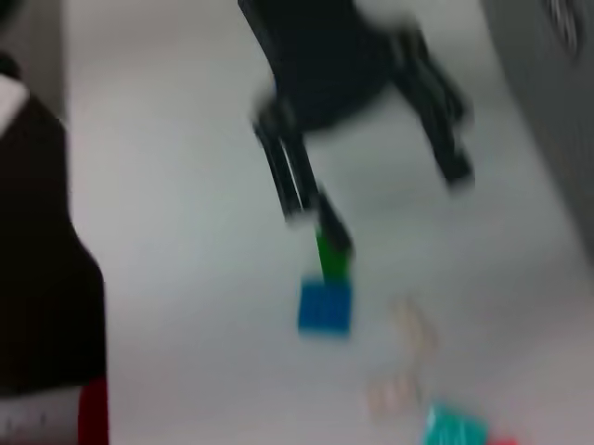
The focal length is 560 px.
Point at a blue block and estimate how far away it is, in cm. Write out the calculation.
Pixel: (325, 310)
Edge pixels: (323, 332), (327, 282)
Span in pixels = √((327 − 323)² + (332 − 282)²) = 50 px
True span ≈ 3.1 cm
Depth = focal length × true span ÷ span in pixels = 560 × 3.1 ÷ 50 = 34.7 cm
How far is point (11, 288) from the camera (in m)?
0.822
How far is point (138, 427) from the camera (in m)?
0.341
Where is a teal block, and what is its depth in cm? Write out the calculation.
Pixel: (450, 426)
Edge pixels: (427, 424), (486, 424)
Span in pixels = 486 − 427 = 59 px
True span ≈ 3.3 cm
Depth = focal length × true span ÷ span in pixels = 560 × 3.3 ÷ 59 = 31.3 cm
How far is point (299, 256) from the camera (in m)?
0.364
